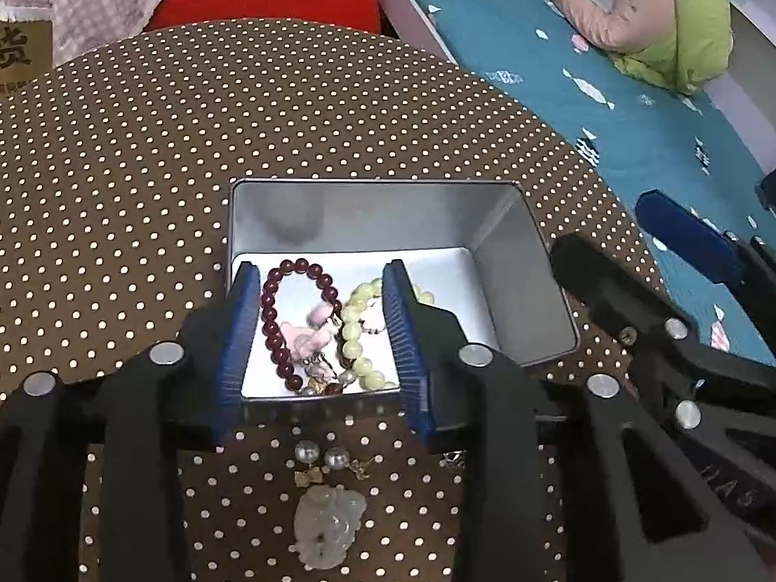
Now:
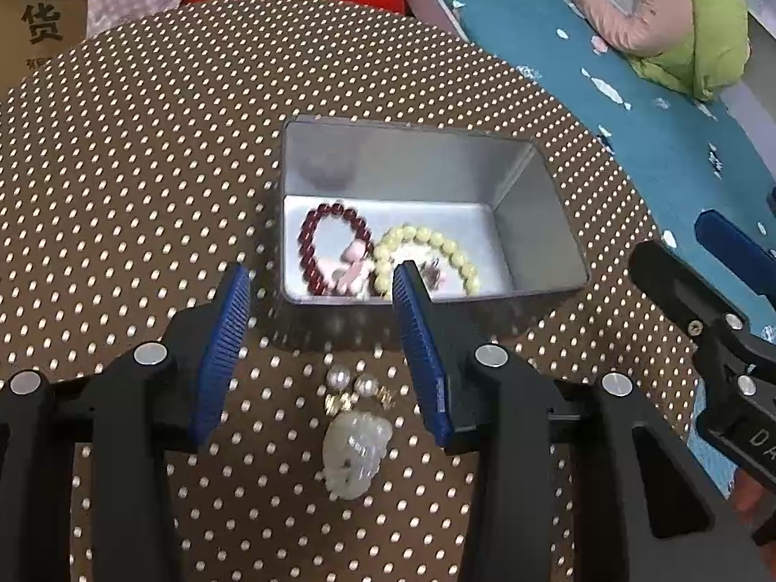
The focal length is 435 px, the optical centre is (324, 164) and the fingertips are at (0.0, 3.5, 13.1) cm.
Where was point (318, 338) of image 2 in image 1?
[284, 412]
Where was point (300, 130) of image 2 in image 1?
[254, 189]
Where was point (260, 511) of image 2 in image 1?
out of view
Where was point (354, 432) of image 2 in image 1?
[326, 505]
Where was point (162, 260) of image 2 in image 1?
[128, 300]
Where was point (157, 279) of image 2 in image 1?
[124, 320]
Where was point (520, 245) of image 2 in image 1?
[504, 295]
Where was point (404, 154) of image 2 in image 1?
[372, 205]
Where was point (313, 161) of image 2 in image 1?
[270, 219]
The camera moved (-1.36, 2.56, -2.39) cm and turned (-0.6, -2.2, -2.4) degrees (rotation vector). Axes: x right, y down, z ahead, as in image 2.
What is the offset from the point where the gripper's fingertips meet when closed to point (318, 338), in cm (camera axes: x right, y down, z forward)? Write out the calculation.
Same point in image 1: (284, 412)
Lens distortion: too large to triangulate
Depth by eye: about 18.4 cm
Right of the camera: about -0.2 cm
Down from the camera: about 7.8 cm
From the fingertips = (right, down, depth) - fingertips = (-0.2, 7.8, 18.4) - (0.0, 3.5, 13.1) = (-0.2, 4.3, 5.3) cm
Between the fingers? no
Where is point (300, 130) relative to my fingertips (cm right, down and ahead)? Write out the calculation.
Same point in image 1: (254, 189)
Lens distortion: small
Without the rotation = (254, 189) rotated by (0.6, 2.2, 2.4) degrees = (270, 182)
Parallax in y = 182 - 130 = 52 px
Pixels from centre = 182 - 164 = 18 px
Depth = (focal length * move down - pixels from centre * move ahead) / parallax = (435 * 2.56 - 18 * (-2.39)) / 52 = (1113.6 - (-43.02)) / 52 = 1156.62 / 52 = 22.2 cm
Right of the camera = (x - centre x) * depth / focal length = (300 - 324) * 22.2 / 435 = -1.2 cm
Down from the camera = (y - centre y) * depth / focal length = (130 - 164) * 22.2 / 435 = -1.7 cm
From the fingertips = (right, down, depth) - fingertips = (-1.2, -1.7, 22.2) - (0.0, 3.5, 13.1) = (-1.2, -5.2, 9.1) cm
Between the fingers? no
